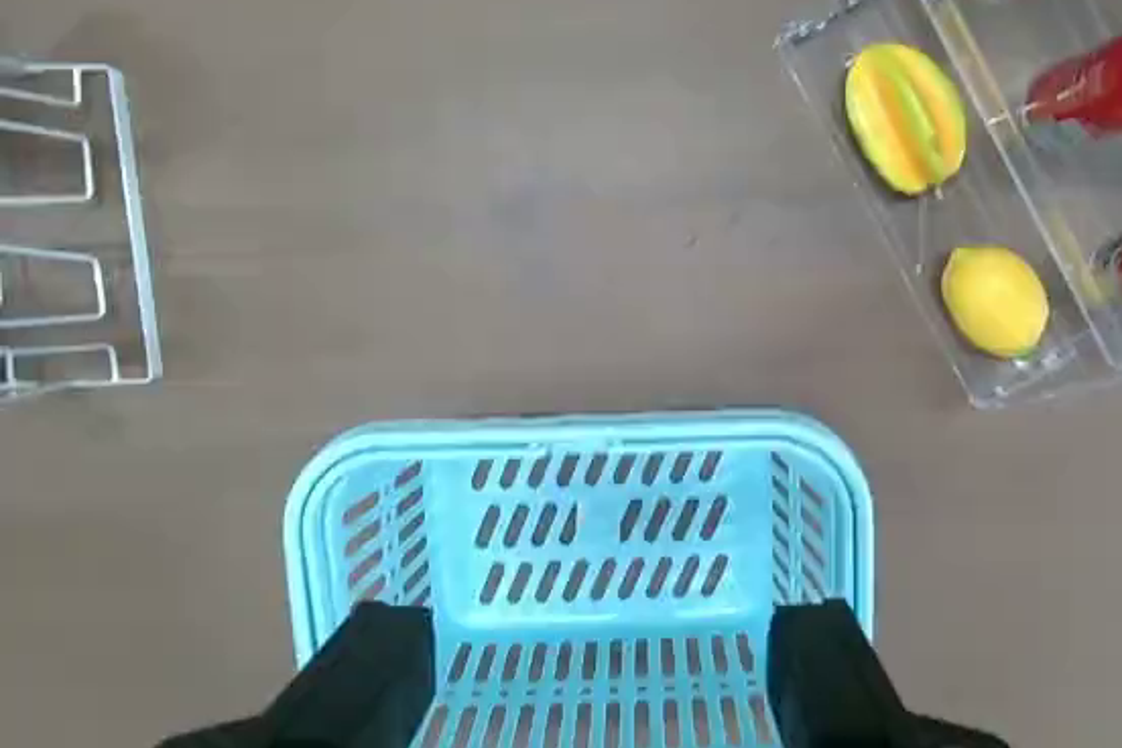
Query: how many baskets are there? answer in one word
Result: one
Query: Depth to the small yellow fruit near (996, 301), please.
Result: 52.6 cm
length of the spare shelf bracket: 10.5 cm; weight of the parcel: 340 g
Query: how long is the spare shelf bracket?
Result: 10.5 cm
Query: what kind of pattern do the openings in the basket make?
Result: rows of slanted slots
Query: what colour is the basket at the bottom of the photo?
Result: light blue
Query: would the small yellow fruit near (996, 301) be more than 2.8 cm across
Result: yes
